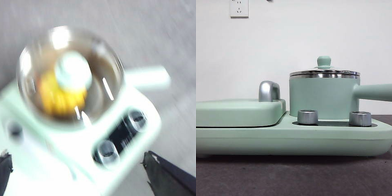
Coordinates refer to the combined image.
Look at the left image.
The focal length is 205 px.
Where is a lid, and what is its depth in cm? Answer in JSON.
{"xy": [71, 73], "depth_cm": 26.3}
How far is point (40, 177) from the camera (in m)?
0.32
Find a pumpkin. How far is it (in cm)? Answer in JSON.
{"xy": [59, 97], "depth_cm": 30.4}
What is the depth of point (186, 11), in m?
0.52
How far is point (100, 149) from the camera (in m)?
0.35
